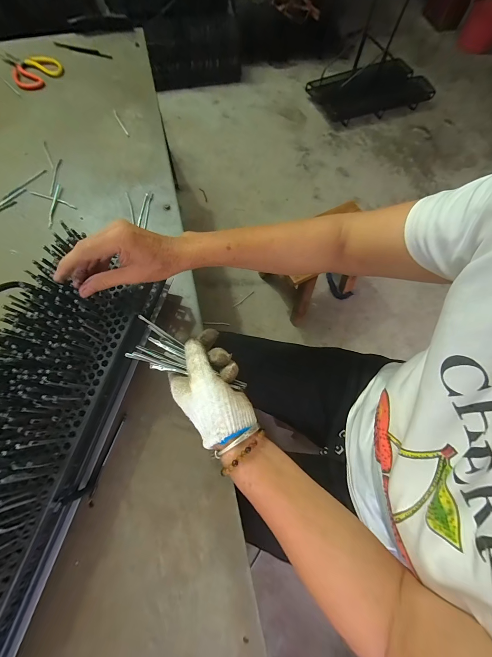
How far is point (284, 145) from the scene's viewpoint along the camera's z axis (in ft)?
4.505

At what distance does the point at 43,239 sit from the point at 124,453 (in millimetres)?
426

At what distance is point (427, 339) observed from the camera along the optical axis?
1003 mm

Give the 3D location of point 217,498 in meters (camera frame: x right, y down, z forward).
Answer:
(-0.038, 0.218, 0.378)

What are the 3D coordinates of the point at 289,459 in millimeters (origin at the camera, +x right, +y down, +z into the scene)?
(48, 139, 310)

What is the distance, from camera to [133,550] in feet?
1.188

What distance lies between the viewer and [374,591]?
0.250 meters

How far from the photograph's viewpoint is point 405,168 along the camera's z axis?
1330mm

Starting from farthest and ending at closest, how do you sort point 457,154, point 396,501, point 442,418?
1. point 457,154
2. point 396,501
3. point 442,418

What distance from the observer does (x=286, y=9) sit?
4.672 ft

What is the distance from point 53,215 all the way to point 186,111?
132.0 centimetres

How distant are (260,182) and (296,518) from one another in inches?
52.28

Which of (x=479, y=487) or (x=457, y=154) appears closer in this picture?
(x=479, y=487)

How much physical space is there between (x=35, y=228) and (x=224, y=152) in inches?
48.10

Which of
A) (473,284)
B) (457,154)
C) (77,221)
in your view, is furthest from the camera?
(457,154)

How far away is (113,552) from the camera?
0.361 m

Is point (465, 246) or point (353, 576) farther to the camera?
point (353, 576)

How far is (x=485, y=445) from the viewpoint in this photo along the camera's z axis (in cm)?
20.0

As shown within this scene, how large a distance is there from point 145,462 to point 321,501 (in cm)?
23.3

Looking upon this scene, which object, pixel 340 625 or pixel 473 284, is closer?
pixel 473 284

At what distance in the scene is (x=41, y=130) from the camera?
22.68 inches

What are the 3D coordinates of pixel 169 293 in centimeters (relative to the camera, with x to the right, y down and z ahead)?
(-13.5, -6.7, 46.7)

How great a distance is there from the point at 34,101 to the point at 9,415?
77.7 centimetres
